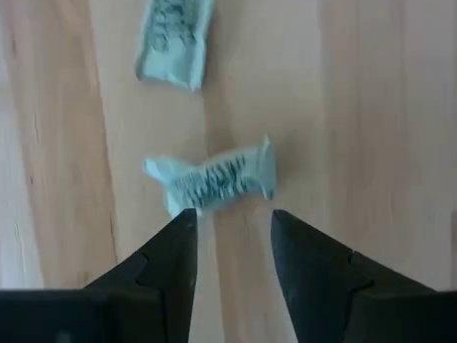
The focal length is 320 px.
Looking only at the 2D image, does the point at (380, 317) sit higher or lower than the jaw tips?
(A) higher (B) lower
(B) lower

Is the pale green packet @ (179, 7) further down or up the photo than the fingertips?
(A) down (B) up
(B) up

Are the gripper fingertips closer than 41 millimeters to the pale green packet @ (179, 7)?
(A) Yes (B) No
(B) No

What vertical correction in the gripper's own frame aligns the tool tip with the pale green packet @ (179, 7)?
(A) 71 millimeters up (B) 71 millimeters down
(A) 71 millimeters up

